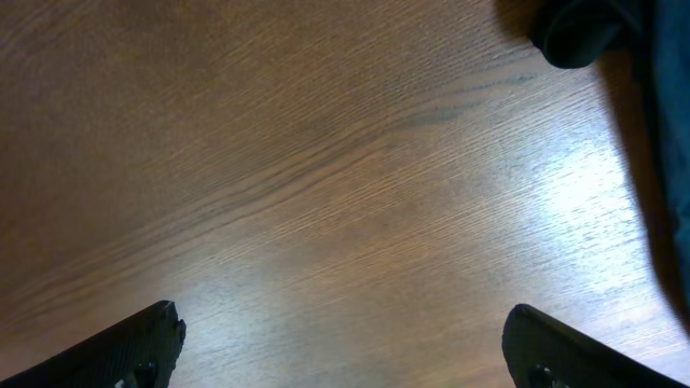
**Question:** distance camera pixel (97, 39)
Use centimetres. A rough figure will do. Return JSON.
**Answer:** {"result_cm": 23}

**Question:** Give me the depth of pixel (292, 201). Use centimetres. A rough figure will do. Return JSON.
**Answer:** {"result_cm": 27}

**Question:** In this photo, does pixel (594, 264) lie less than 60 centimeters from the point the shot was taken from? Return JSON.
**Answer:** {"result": true}

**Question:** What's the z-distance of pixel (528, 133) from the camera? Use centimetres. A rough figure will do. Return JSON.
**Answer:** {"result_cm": 23}

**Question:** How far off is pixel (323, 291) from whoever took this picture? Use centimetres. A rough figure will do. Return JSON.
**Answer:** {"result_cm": 30}

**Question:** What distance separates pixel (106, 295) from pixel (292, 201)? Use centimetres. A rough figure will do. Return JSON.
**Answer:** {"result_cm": 21}

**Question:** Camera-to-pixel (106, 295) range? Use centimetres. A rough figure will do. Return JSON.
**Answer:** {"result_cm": 32}

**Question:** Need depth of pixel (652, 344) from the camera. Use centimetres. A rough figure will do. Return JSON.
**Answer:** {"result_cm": 31}

